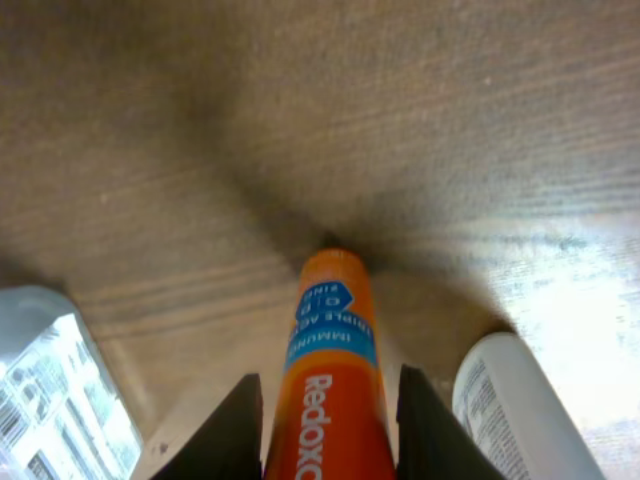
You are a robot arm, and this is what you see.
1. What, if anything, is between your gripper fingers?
An orange Redoxon tube
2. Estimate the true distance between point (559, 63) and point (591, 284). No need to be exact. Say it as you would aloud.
Four inches
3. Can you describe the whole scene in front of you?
An orange Redoxon tube with a blue band is between two dark gripper fingers, above a brown wood-grain surface. A white container with small dark print is at the lower right, and a pale, translucent container with a white label is at the lower left. Bright light reflects off the surface on the right.
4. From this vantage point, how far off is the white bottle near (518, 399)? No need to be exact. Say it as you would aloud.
Six inches
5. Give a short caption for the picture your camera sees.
Orange Redoxon tube between dark gripper fingers
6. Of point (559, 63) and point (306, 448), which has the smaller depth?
Point (306, 448)
